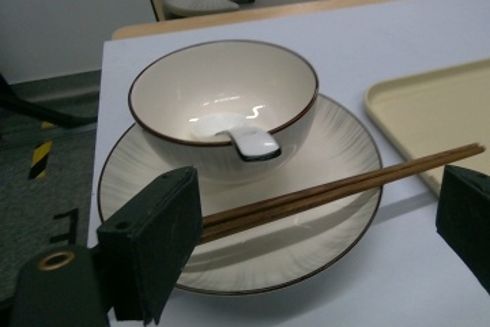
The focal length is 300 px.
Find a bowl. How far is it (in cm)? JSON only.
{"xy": [223, 86], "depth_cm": 22.7}
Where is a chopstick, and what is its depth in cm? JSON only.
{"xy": [229, 221], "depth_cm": 13.2}
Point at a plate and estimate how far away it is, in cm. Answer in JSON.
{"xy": [259, 260], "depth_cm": 17.4}
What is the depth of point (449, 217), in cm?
9.0
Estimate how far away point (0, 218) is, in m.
0.935
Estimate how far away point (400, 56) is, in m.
0.353
